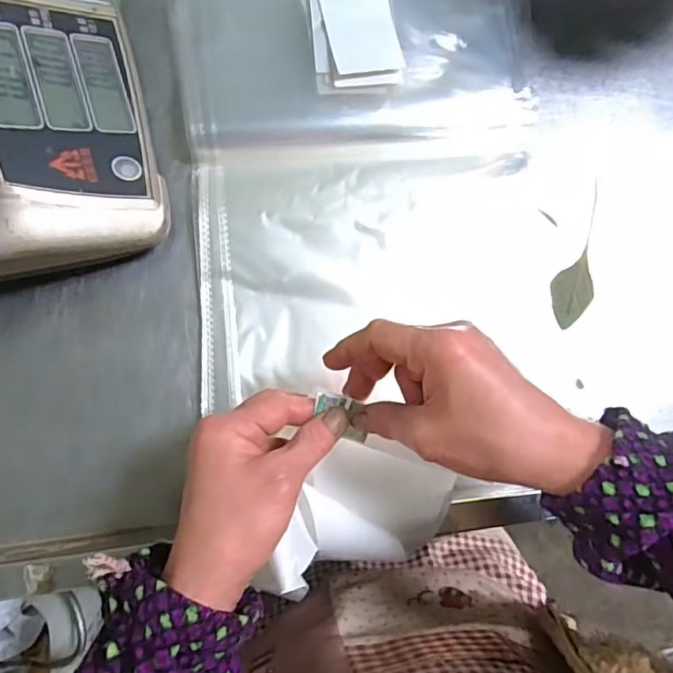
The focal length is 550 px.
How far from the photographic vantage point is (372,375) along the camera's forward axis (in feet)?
1.08

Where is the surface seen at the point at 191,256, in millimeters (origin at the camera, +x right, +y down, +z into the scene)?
(-111, -61, 420)

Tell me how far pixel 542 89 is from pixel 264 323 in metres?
0.31

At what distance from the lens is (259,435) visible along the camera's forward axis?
304mm

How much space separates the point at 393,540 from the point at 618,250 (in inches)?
12.13

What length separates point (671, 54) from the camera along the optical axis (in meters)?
0.50

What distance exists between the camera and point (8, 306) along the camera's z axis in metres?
0.39

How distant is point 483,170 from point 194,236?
9.38 inches

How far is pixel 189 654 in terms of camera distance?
0.26 metres

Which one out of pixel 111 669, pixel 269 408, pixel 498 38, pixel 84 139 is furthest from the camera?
pixel 498 38

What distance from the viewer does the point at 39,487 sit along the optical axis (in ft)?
1.26

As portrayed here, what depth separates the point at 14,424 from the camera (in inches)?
15.30

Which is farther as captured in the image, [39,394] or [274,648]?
[274,648]

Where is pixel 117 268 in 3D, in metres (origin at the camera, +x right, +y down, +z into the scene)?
(-0.164, -0.051, 0.411)

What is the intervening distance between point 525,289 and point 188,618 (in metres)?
0.34

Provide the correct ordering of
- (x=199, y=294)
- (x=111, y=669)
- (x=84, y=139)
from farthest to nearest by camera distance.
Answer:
(x=199, y=294) > (x=84, y=139) > (x=111, y=669)

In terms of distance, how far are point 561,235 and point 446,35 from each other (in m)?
0.19

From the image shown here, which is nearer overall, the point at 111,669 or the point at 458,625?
the point at 111,669

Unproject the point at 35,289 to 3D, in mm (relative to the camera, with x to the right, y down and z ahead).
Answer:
(-218, -34, 399)

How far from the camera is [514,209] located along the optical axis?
0.45 m

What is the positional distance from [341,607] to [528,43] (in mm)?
505

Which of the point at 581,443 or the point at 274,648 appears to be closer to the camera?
the point at 581,443

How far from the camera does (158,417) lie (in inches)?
15.63
